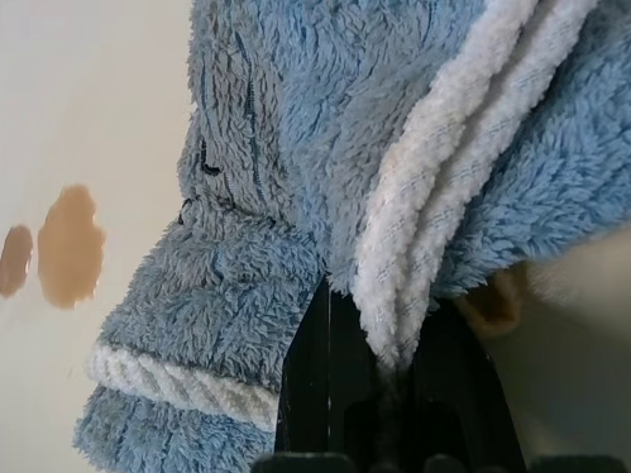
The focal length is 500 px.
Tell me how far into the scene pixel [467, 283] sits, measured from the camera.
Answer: 9.7cm
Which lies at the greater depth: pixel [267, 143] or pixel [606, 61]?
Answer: pixel [267, 143]
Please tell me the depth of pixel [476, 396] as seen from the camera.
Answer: 7.9cm
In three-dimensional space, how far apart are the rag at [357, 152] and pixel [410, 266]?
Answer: 2.6cm
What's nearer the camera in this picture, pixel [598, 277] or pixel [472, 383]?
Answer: pixel [472, 383]
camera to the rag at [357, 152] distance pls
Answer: 10.0cm
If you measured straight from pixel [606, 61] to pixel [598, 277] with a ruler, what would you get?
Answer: 4.8cm
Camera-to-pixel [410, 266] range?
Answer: 8.9cm
